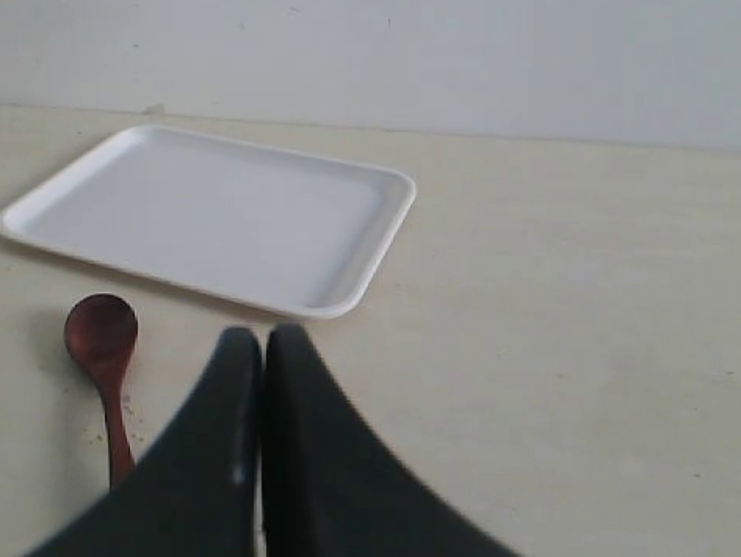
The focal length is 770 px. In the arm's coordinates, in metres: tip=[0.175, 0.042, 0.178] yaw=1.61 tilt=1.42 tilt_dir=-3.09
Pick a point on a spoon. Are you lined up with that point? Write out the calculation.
Spoon: pixel (102, 325)
Spot straight below the gripper: below the picture
Gap right in the picture: about -0.094 m
Gap up in the picture: about 0.246 m
Picture right, in the arm's axes = (cos(yaw), sin(yaw)) = (cos(1.61), sin(1.61)) = (-0.039, 0.999)
Picture up, in the arm's axes = (-sin(yaw), cos(yaw)) = (-0.999, -0.039)
Move = gap right * picture right + gap up * picture up = -0.094 * (-0.039, 0.999) + 0.246 * (-0.999, -0.039) = (-0.242, -0.104) m
New position = tip + move = (0.175, 0.042) + (-0.242, -0.104) = (-0.067, -0.062) m
Distance to move = sqrt((-0.242)^2 + (-0.104)^2) = 0.263 m
Lined up (within 0.02 m)? 0.263 >= 0.02, so no
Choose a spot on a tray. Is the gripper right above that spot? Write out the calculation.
Tray: pixel (273, 229)
Spot straight below the gripper: below the picture
Gap right in the picture: about 0.001 m
Gap up in the picture: about 0.359 m
Picture right, in the arm's axes = (cos(yaw), sin(yaw)) = (cos(1.61), sin(1.61)) = (-0.039, 0.999)
Picture up, in the arm's axes = (-sin(yaw), cos(yaw)) = (-0.999, -0.039)
Move = gap right * picture right + gap up * picture up = 0.001 * (-0.039, 0.999) + 0.359 * (-0.999, -0.039) = (-0.359, -0.013) m
New position = tip + move = (0.175, 0.042) + (-0.359, -0.013) = (-0.184, 0.029) m
Distance to move = sqrt((-0.359)^2 + (-0.013)^2) = 0.359 m
Lined up (within 0.02 m)? 0.359 >= 0.02, so no
